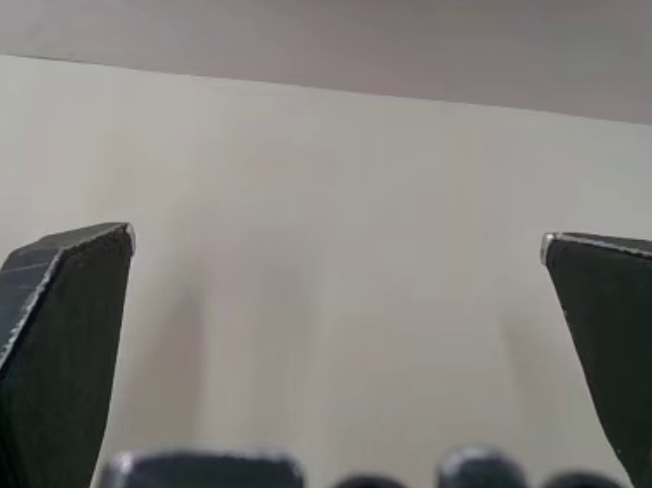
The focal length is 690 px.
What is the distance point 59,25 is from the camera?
0.562 feet

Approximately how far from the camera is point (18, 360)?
0.202 ft

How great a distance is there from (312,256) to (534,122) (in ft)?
0.265

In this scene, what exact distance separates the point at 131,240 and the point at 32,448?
4.1cm

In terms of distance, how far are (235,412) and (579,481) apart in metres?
0.065

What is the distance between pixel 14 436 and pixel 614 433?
0.231ft

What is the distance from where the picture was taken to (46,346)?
0.067 meters

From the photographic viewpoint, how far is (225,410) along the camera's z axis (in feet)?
0.369

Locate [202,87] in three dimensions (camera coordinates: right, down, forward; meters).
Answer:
(-0.030, -0.038, 0.164)

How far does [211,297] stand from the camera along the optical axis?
0.408ft

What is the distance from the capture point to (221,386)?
0.377 ft

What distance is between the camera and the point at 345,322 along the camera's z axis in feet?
0.408

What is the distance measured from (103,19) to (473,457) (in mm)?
156

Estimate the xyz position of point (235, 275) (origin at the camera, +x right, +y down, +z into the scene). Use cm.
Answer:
(-1.7, 0.6, 12.8)

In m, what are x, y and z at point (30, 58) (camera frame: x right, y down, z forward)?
(-0.073, -0.046, 0.162)

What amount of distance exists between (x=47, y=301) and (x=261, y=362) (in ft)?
0.179

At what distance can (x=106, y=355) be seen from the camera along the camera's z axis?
0.286 ft

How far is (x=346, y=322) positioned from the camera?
0.125 metres
